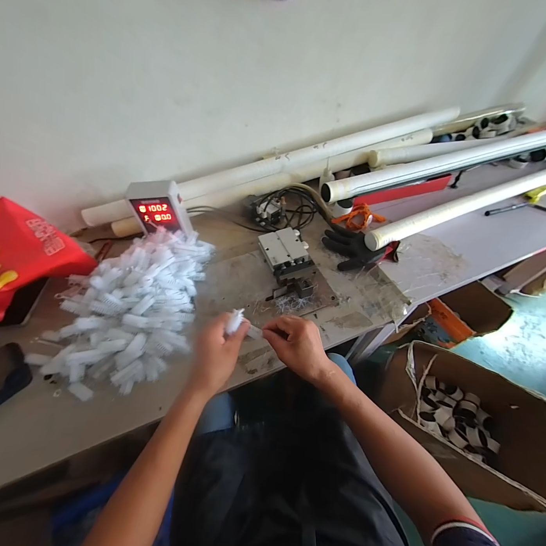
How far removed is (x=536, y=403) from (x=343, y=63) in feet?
4.02

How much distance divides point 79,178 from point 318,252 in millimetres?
706

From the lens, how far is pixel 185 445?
34.2 centimetres

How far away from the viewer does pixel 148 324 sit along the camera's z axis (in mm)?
439

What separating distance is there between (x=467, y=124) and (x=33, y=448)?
1.65 metres

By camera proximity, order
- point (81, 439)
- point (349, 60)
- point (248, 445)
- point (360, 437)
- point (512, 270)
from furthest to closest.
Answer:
1. point (512, 270)
2. point (349, 60)
3. point (248, 445)
4. point (81, 439)
5. point (360, 437)

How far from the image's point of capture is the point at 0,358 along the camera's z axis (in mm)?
447

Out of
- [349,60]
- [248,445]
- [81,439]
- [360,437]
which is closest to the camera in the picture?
[360,437]

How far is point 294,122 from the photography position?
748 millimetres

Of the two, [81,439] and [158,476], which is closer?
[158,476]

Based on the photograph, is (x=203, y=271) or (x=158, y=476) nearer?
(x=158, y=476)

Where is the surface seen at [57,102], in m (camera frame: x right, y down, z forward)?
(-0.498, -0.395, 0.541)

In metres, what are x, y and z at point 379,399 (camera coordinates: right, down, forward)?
(0.418, 0.496, 0.913)

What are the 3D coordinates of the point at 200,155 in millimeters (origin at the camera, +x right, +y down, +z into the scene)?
(-223, -359, 717)

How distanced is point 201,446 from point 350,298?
1.516 feet

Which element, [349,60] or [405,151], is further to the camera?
[405,151]

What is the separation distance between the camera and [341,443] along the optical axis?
48.0cm

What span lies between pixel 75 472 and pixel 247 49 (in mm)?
1116

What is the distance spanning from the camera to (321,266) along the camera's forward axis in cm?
63.2

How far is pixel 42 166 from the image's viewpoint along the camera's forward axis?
2.007ft

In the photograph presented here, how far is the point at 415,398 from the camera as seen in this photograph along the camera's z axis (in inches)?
30.03

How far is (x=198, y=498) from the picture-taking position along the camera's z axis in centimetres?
43.5

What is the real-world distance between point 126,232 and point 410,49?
1028 millimetres
